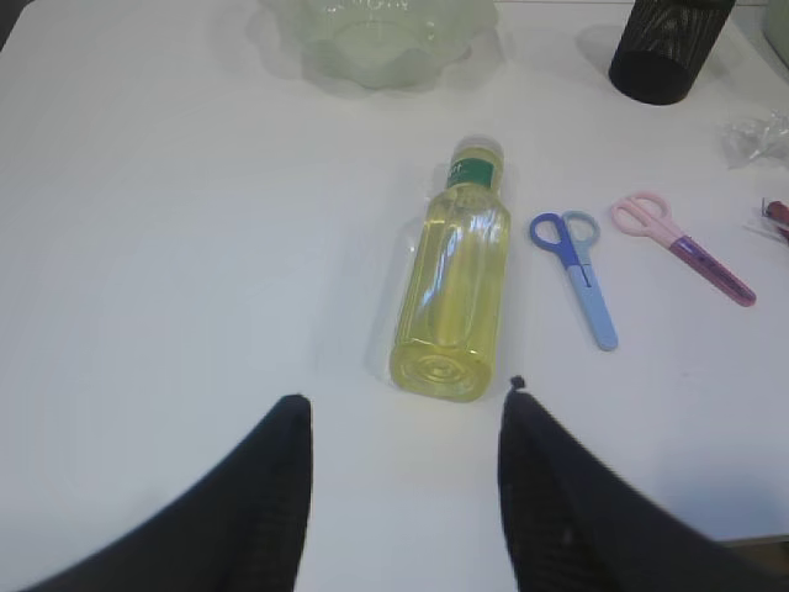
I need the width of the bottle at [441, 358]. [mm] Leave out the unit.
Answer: 57
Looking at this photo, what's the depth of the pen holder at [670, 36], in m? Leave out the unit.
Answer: 0.53
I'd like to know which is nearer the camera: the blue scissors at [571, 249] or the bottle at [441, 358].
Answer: bottle
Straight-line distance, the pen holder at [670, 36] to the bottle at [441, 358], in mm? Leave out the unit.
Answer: 381
